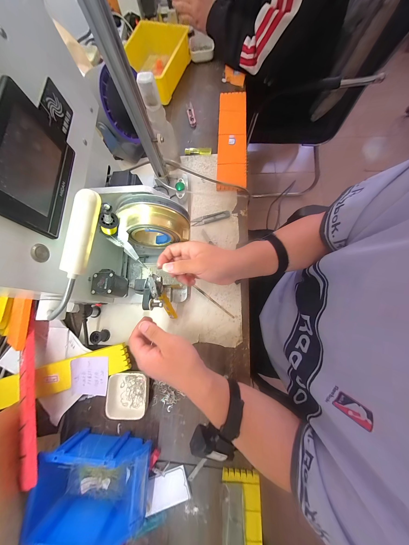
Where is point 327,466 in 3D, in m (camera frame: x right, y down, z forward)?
(0.156, 0.245, 0.220)

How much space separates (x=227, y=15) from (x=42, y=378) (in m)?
1.063

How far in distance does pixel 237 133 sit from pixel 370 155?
4.417 feet

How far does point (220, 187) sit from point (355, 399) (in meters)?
0.491

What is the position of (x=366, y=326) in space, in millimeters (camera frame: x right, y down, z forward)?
(217, 72, 232)

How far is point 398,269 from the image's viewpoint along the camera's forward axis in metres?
0.202

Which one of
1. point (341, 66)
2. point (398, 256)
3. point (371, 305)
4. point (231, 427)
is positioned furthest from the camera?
point (341, 66)

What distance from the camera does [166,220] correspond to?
280 millimetres

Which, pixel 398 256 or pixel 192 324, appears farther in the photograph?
pixel 192 324

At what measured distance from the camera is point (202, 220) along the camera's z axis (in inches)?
18.17

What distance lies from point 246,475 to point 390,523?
254 mm

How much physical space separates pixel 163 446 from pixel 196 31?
1163 millimetres

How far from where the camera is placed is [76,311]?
0.418 metres

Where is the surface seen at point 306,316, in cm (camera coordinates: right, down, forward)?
(19.7, 8.4, 33.3)

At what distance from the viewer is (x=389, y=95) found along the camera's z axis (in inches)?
44.11

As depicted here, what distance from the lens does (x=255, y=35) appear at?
46.8 centimetres

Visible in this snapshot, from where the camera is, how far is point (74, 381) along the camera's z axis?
0.360 metres

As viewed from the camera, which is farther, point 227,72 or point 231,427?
point 227,72

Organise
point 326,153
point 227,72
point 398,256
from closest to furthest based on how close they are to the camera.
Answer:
point 398,256
point 227,72
point 326,153

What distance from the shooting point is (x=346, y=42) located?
55.8 centimetres

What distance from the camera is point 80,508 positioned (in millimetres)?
313

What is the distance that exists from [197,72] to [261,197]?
747 millimetres

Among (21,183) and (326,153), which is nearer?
(21,183)
